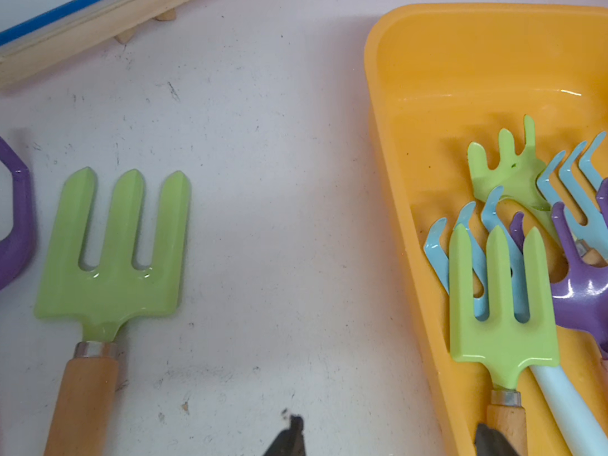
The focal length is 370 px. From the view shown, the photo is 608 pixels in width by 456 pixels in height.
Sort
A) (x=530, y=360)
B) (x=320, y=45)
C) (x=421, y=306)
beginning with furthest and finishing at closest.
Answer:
(x=320, y=45) → (x=530, y=360) → (x=421, y=306)

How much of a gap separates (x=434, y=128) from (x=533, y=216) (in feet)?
0.334

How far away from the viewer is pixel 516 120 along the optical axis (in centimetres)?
29.2

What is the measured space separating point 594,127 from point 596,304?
16.5 cm

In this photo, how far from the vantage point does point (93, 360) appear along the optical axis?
213mm

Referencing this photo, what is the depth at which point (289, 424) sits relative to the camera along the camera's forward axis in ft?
0.714

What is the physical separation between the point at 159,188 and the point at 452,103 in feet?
0.738

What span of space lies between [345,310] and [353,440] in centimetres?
7.1

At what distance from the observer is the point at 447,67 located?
27.3 centimetres

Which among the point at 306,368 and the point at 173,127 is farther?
the point at 173,127

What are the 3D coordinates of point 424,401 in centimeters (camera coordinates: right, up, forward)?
(7.5, -10.2, 22.0)

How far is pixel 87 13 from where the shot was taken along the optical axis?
0.263m

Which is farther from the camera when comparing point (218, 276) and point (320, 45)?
point (320, 45)

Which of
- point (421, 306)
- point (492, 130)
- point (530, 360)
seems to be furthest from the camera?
point (492, 130)

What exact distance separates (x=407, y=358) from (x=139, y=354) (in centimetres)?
15.6

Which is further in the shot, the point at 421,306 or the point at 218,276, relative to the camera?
the point at 218,276

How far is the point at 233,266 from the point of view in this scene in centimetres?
24.9

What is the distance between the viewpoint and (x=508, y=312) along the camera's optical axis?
217 mm

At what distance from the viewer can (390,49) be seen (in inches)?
9.69

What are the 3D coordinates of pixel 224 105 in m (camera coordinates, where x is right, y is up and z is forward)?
(-0.053, 0.082, 0.291)

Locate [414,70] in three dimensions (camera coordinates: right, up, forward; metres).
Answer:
(0.083, 0.110, 0.271)

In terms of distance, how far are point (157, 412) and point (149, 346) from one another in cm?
3.4

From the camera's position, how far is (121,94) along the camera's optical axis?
291mm
